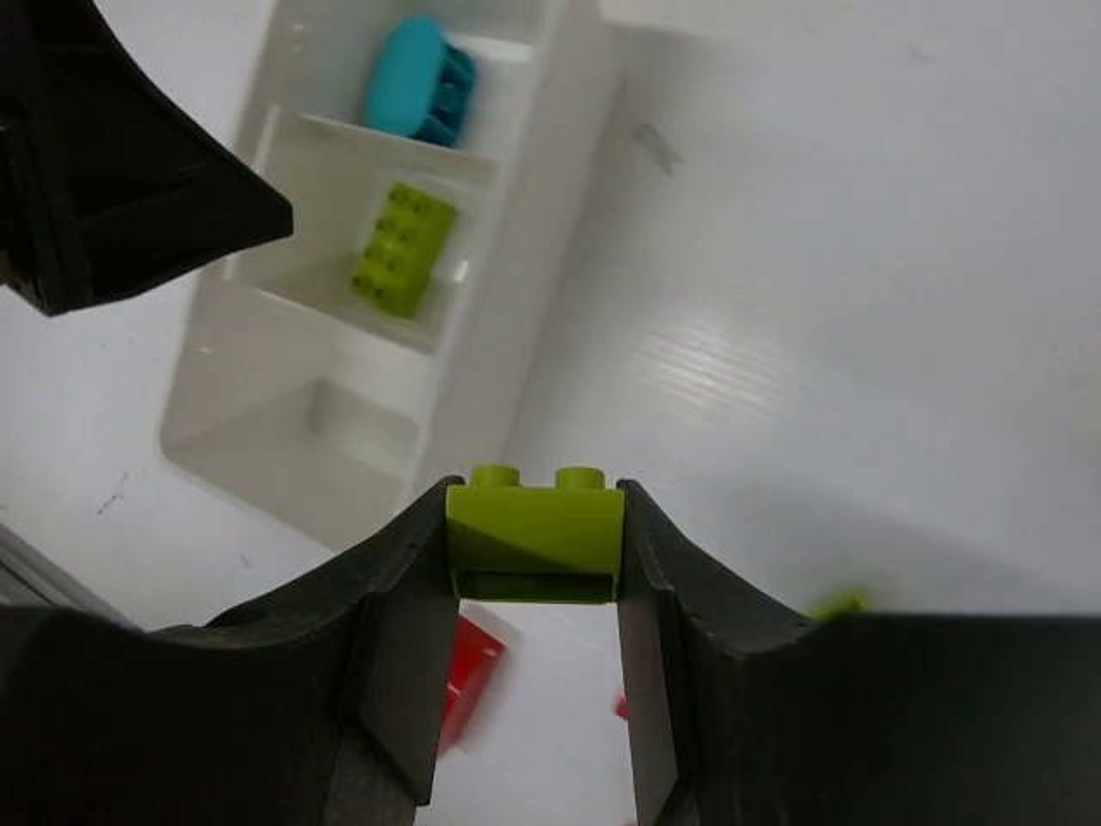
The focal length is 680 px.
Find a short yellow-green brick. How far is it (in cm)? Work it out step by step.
Position in the image: (534, 534)
Edge pixels: (533, 603), (535, 487)
Size in the image = √((535 - 533)² + (603 - 487)²) = 116 px
True size ≈ 2.3 cm
Depth = focal length × true size / size in the image = 680 × 2.3 / 116 = 13.5 cm
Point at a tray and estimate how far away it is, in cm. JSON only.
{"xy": [516, 293], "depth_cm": 29.5}
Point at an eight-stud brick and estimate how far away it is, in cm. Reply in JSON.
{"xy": [405, 250], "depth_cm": 34.6}
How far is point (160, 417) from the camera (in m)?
0.310
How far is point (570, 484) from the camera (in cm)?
13.8
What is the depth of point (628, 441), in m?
0.326
